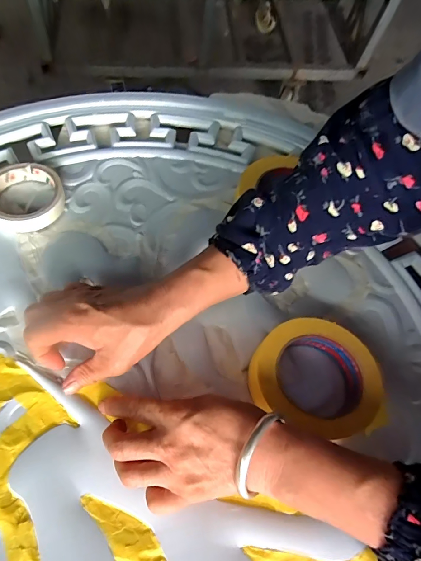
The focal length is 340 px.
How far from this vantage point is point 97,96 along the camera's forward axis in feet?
1.76

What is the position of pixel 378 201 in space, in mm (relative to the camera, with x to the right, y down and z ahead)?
(129, -55, 320)

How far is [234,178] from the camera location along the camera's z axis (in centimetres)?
48.7

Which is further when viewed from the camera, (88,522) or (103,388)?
(103,388)

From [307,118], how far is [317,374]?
0.42 metres

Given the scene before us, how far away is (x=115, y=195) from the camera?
44.3 centimetres

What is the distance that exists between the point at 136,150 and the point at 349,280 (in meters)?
0.32

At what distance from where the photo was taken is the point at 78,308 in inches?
10.80

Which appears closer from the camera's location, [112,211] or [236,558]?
[236,558]

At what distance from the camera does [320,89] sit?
8.789 feet

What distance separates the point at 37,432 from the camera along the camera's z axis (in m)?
0.27

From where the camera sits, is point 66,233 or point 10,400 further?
point 66,233

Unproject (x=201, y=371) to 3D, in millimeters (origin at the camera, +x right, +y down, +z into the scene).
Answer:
(-11, 92, 328)

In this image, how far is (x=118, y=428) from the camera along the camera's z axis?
0.839 ft

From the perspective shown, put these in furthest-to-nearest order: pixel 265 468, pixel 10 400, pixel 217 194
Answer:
pixel 217 194, pixel 10 400, pixel 265 468

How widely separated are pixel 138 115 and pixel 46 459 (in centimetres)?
47.9

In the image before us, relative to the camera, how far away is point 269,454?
0.762 ft

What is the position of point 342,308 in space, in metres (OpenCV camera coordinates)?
(0.138, 0.038, 0.397)

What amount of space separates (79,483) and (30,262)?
240 millimetres

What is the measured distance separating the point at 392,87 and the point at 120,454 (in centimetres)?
32.2

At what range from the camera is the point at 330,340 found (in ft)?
1.12

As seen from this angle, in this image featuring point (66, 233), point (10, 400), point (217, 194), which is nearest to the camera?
point (10, 400)

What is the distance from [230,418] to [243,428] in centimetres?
1.2
